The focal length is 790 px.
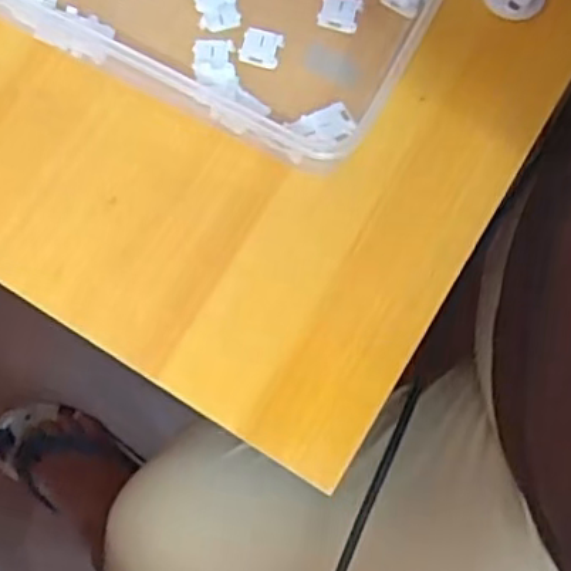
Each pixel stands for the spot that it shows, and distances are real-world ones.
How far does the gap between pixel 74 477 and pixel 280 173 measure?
530mm

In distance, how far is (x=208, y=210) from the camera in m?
0.399

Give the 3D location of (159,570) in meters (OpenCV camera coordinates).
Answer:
(-0.069, 0.152, 0.430)

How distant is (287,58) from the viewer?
1.344 ft

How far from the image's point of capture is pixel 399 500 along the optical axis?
467 mm

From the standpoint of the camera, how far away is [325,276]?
39.7cm

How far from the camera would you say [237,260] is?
1.292ft

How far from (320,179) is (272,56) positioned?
0.230 ft

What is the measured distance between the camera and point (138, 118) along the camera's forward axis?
0.403 m

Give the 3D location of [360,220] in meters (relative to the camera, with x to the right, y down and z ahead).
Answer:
(0.037, -0.034, 0.403)

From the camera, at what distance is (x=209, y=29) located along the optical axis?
41.3 centimetres

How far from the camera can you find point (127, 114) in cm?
40.5

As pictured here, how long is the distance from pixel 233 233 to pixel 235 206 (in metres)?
0.014

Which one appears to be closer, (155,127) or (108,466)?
(155,127)

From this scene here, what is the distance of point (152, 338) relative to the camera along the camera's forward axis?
38.1 centimetres

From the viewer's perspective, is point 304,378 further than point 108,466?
No

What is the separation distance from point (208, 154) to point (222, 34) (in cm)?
6.7

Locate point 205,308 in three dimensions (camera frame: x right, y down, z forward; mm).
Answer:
(-41, 11, 389)

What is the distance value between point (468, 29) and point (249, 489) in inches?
10.59

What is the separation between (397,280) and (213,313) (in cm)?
9.2
